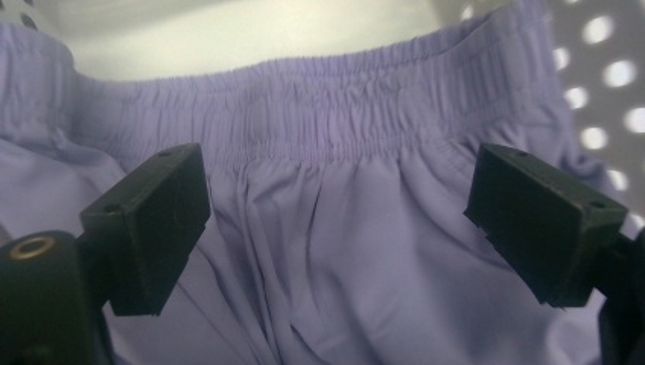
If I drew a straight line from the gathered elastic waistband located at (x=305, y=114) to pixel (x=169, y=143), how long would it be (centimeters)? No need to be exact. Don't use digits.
Six centimetres.
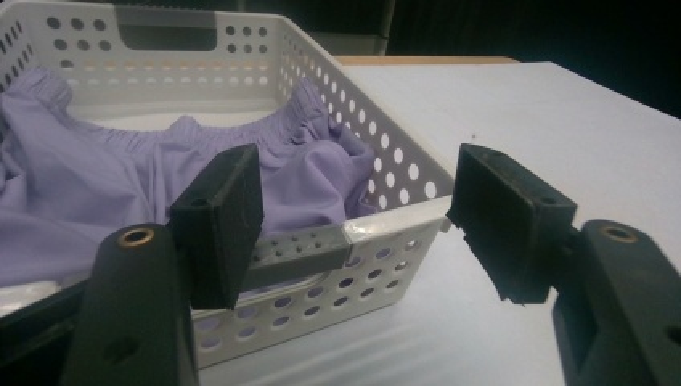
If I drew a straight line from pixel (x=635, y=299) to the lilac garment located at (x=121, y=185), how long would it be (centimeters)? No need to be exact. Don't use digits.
Nineteen centimetres.
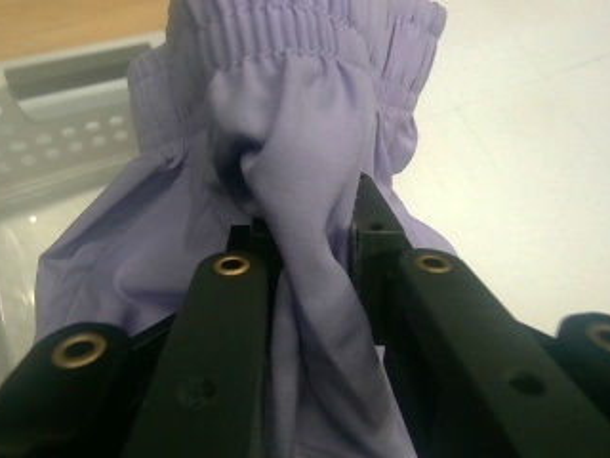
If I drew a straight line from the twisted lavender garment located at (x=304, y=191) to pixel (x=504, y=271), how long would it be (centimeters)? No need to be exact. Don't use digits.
Thirty-one centimetres.
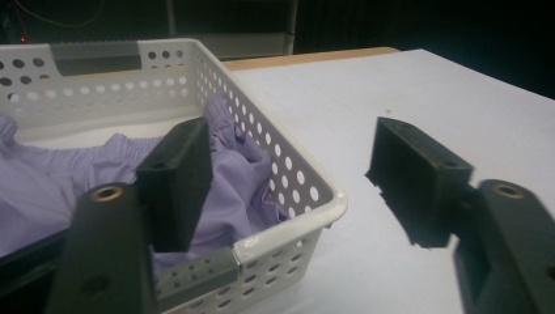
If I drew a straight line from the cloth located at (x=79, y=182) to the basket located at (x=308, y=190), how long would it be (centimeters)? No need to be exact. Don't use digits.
Eighteen centimetres.
